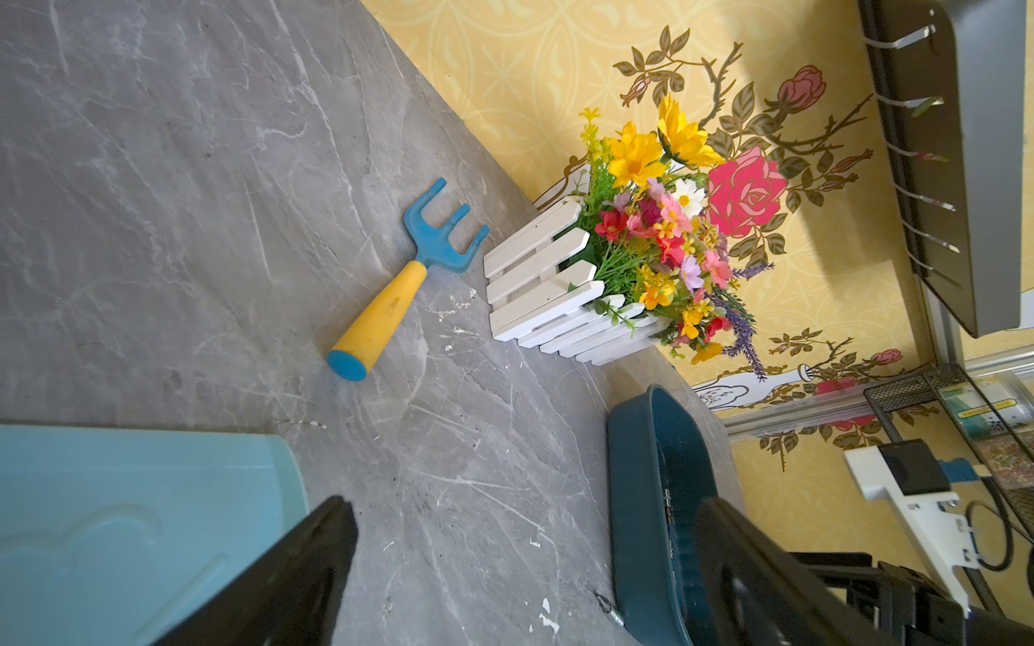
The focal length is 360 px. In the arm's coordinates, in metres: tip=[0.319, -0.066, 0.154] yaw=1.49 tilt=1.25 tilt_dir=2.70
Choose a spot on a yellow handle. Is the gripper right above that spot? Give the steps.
Yellow handle: pixel (357, 351)
Where the gripper would land: (299, 552)
Offset right in the picture ≈ -0.008 m (measured in the arm's xy plane; from this camera angle, the point appears right of the landing spot)
Offset up in the picture ≈ 0.094 m
Picture right, in the arm's axes = (cos(yaw), sin(yaw)) = (cos(1.49), sin(1.49)) = (0.081, 0.997)
Picture up, in the arm's axes = (-sin(yaw), cos(yaw)) = (-0.997, 0.081)
Move = offset right · picture right + offset up · picture up = -0.008 · (0.081, 0.997) + 0.094 · (-0.997, 0.081) = (-0.094, 0.000) m
Goal = tip + move = (0.319, -0.066) + (-0.094, 0.000) = (0.225, -0.066) m
Distance to move = √((-0.094)² + 0.000²) = 0.094 m
Lined up (within 0.02 m)? 0.094 ≥ 0.02, so no
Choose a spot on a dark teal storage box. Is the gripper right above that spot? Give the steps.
Dark teal storage box: pixel (658, 590)
Where the gripper would land: (299, 552)
Offset right in the picture ≈ 0.274 m
Offset up in the picture ≈ -0.015 m
Picture right, in the arm's axes = (cos(yaw), sin(yaw)) = (cos(1.49), sin(1.49)) = (0.081, 0.997)
Picture up, in the arm's axes = (-sin(yaw), cos(yaw)) = (-0.997, 0.081)
Move = offset right · picture right + offset up · picture up = 0.274 · (0.081, 0.997) + (-0.015) · (-0.997, 0.081) = (0.037, 0.272) m
Goal = tip + move = (0.319, -0.066) + (0.037, 0.272) = (0.356, 0.206) m
Distance to move = √(0.037² + 0.272²) = 0.275 m
Lined up (within 0.02 m)? 0.275 ≥ 0.02, so no
